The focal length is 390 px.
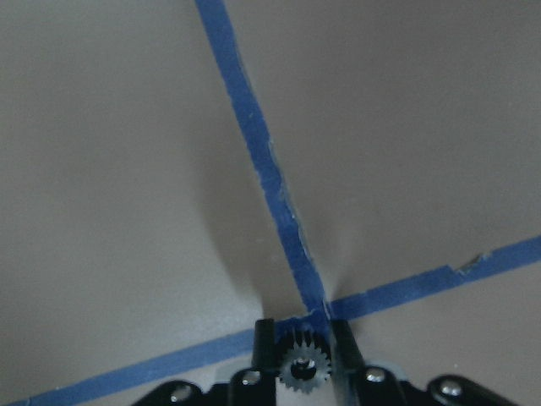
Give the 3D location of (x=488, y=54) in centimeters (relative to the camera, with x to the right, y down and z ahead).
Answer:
(7.9, -5.4, 14.3)

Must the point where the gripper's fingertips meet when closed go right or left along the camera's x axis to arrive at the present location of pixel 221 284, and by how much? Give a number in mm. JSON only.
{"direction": "left", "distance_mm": 32}

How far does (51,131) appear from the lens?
0.16m

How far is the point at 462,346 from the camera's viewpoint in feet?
0.52

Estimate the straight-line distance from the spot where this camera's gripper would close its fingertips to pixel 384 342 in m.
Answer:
0.03

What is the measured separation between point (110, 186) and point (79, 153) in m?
0.02

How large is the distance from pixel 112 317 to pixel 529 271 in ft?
0.56

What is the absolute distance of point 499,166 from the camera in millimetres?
148

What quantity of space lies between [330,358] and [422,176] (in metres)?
0.08

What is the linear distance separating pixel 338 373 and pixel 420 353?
0.04m

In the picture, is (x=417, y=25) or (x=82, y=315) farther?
(x=82, y=315)

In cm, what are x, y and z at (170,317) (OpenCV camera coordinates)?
(-4.3, 4.8, 16.5)

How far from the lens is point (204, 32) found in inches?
5.83

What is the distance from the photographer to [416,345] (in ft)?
0.53

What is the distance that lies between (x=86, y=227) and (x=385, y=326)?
128mm

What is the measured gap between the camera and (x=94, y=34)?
0.15 meters

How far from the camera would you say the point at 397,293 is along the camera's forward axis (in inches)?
6.20

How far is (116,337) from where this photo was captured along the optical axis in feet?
0.55

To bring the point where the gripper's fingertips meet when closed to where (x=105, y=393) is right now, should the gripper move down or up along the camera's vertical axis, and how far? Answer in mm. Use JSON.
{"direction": "down", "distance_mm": 26}

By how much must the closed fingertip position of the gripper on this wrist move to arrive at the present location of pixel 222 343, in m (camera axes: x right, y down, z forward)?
(-0.033, 0.001, 0.005)

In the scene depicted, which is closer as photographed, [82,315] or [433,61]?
[433,61]

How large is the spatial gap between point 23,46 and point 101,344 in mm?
125

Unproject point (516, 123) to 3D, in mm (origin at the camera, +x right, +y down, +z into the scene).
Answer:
(91, -29, 146)

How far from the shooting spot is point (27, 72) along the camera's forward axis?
0.506 ft
